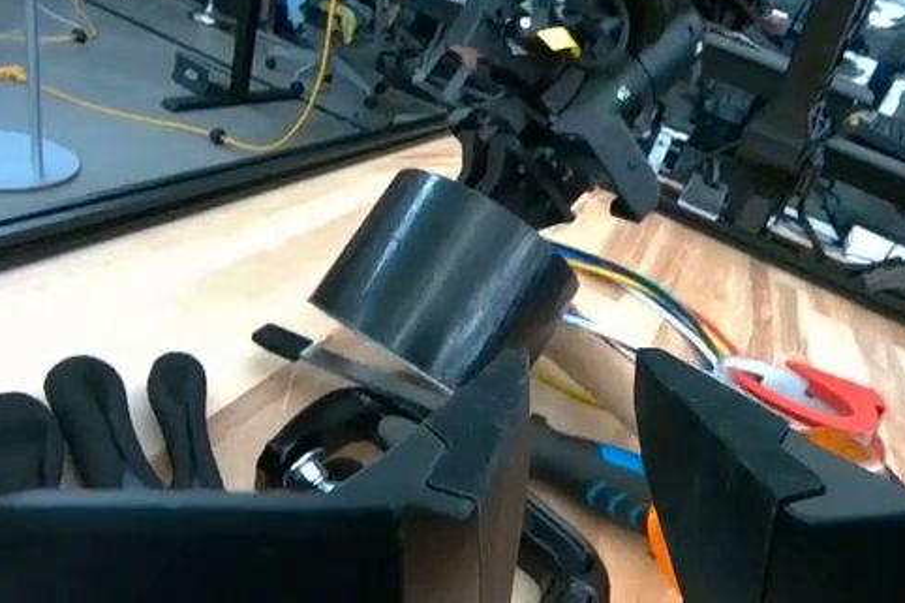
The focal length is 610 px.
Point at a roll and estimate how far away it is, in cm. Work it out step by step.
Pixel: (442, 280)
Edge pixels: (401, 358), (503, 208)
Span in the image = √((503 - 401)² + (358 - 208)²) = 181 px
True span ≈ 7.8 cm
Distance from the camera = focal length · true span / span in the image = 610 · 7.8 / 181 = 26.3 cm
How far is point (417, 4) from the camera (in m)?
2.067
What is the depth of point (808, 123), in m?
0.620
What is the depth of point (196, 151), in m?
2.321
